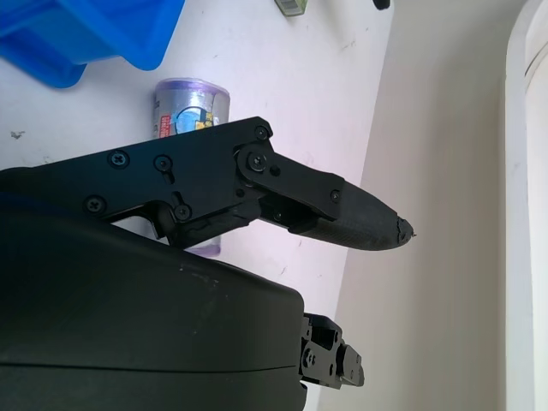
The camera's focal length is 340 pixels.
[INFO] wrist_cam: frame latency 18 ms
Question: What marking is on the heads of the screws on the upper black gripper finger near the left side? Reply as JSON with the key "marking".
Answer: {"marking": "cross"}

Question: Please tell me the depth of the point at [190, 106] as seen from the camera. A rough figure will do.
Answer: I'd say 8 inches.

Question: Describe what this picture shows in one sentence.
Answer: A black robot gripper reaches over a white table, with a blue plastic container at the upper left and a purple-edged cylindrical item partly hidden behind the gripper.

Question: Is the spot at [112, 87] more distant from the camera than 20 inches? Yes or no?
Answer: No

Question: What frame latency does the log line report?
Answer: 18 ms

